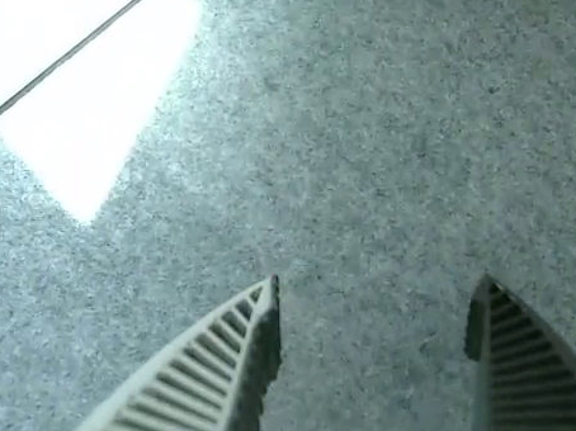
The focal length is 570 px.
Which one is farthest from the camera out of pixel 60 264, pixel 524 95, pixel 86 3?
pixel 524 95

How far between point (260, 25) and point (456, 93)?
124 mm

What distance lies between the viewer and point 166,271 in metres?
0.29

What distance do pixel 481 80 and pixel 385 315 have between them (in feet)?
0.52

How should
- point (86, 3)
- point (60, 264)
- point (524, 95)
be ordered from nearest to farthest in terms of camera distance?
point (60, 264)
point (86, 3)
point (524, 95)

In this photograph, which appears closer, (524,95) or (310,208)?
(310,208)

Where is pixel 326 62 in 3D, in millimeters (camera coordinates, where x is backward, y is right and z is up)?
(-338, 23, 91)

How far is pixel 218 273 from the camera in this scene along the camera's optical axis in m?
0.30

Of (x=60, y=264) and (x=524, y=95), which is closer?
(x=60, y=264)

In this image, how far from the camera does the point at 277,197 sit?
311mm

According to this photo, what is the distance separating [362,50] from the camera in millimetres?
342

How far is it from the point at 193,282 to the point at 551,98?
244 mm

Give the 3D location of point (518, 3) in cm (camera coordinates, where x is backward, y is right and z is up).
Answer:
(-36.7, 15.2, 14.0)

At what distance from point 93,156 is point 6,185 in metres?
0.04

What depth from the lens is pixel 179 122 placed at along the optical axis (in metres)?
0.32

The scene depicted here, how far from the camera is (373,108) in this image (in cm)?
33.3

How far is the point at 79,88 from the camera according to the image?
31.5 cm

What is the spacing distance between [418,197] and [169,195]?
13.7 cm

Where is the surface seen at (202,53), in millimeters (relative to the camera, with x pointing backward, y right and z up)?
(-330, -49, 93)

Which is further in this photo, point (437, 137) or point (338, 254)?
point (437, 137)

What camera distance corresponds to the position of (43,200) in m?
0.30

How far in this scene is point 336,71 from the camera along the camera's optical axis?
337 millimetres

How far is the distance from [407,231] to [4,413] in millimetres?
214
